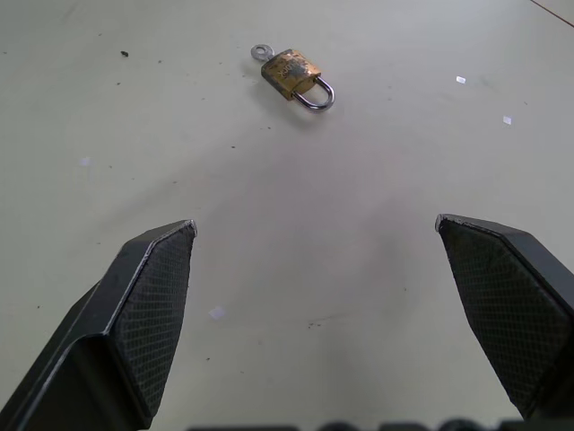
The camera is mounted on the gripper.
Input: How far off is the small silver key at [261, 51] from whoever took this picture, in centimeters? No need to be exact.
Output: Maybe 18 centimeters.
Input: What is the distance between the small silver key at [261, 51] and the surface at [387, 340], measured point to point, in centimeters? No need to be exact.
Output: Approximately 15 centimeters.
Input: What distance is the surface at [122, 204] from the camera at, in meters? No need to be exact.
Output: Around 0.14 meters.
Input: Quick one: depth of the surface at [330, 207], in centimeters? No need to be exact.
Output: I'd say 14 centimeters.
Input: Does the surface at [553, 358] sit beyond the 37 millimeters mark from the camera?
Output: yep
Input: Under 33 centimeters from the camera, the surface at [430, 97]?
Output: yep
